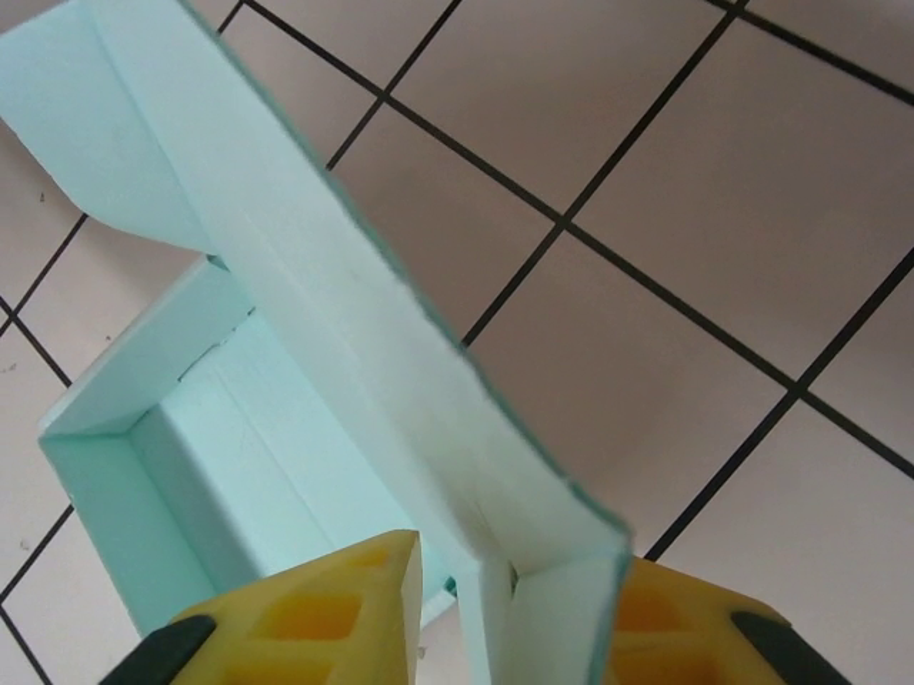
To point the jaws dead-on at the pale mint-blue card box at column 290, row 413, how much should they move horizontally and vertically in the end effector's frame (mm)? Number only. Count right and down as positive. (-72, 58)
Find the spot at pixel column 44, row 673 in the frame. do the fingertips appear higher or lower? higher
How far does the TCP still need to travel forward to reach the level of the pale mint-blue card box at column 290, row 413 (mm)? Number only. 132
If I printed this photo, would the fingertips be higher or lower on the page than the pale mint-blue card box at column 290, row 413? lower
